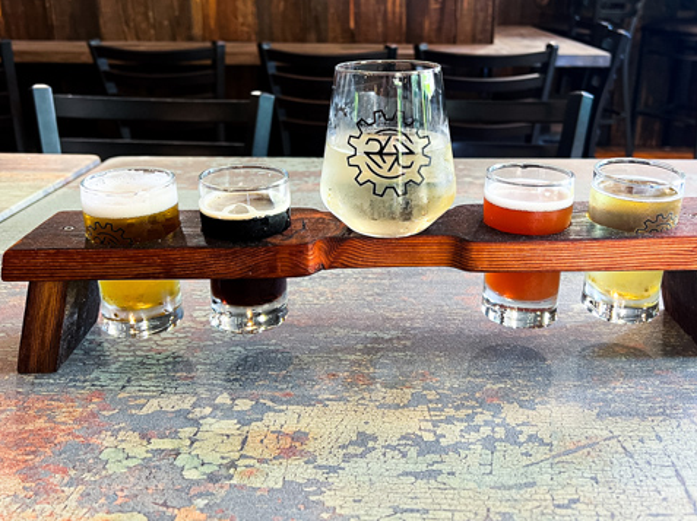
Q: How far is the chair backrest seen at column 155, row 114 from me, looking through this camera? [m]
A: Close to 1.99m.
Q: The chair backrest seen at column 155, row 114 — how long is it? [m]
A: Probably 0.45m.
